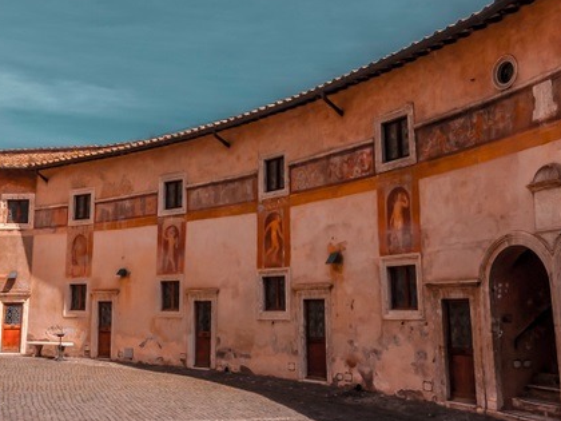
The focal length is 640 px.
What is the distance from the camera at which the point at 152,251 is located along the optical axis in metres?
21.4

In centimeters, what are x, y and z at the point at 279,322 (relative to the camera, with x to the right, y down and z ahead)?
(-5, 307, 1750)

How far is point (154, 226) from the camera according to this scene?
21.5 meters

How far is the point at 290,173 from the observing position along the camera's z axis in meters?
17.6

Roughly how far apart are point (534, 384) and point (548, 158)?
4331 mm

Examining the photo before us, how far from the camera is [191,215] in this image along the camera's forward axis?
20.4m

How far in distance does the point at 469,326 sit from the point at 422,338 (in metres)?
1.17

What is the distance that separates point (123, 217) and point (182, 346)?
5.35 metres

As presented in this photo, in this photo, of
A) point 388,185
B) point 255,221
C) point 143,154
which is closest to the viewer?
point 388,185

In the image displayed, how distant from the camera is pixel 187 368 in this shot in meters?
19.6

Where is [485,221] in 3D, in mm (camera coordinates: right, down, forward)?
(3889, 206, 12446)

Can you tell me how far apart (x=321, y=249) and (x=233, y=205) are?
3.92 m

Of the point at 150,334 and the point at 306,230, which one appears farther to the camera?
the point at 150,334

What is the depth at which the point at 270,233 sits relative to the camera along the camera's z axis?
1803 centimetres

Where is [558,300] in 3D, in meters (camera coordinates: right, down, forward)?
(4.60, 1.49, 10.90)

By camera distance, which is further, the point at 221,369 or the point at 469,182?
the point at 221,369

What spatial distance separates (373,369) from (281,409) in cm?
306

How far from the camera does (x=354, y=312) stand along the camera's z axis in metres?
15.4

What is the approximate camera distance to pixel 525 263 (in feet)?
41.2

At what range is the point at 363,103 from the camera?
51.7 ft

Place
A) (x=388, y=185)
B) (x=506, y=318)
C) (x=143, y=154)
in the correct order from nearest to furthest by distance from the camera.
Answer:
(x=506, y=318), (x=388, y=185), (x=143, y=154)

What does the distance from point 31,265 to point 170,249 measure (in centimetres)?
709

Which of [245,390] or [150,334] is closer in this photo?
[245,390]
